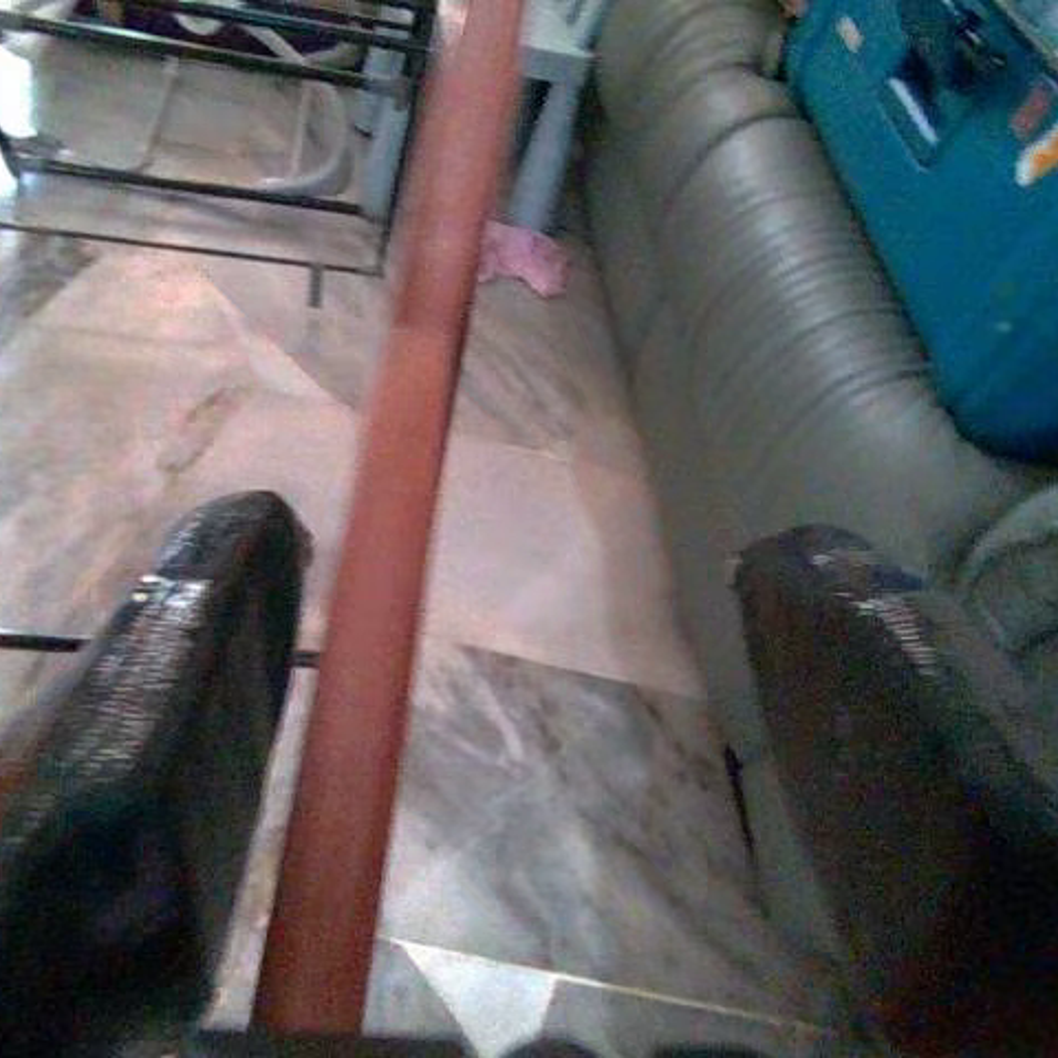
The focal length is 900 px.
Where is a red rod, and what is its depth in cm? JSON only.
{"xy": [316, 970], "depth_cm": 8.5}
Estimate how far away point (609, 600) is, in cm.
103.5
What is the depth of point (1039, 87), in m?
0.548
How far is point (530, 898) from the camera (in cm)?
82.6
